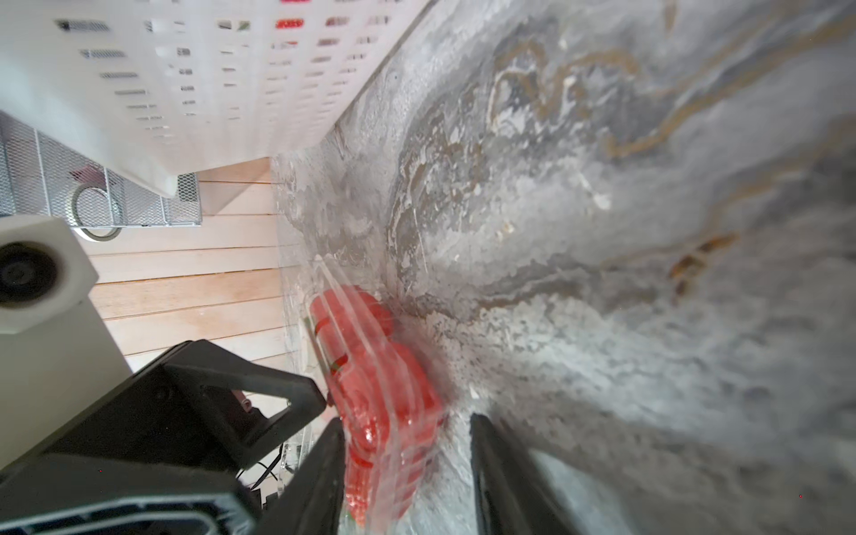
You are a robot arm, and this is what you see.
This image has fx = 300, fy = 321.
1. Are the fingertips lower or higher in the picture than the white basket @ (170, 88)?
The fingertips are lower in the picture.
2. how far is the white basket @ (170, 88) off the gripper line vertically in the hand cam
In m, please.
Moving 0.092 m up aligns it.
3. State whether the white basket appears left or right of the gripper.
Left for the white basket.
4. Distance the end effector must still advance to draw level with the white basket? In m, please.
Roughly 0.050 m.
